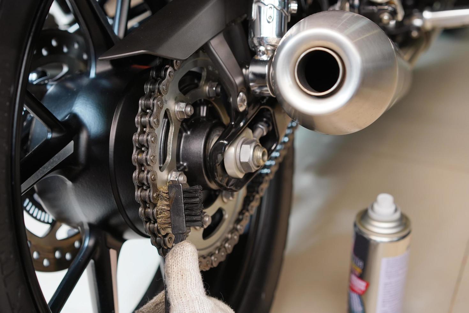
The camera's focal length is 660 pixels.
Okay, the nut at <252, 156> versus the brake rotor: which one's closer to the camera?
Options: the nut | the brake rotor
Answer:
the nut
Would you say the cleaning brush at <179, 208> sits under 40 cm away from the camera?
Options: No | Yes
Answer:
No
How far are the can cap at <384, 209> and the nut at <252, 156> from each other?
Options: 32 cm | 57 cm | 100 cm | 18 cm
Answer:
18 cm
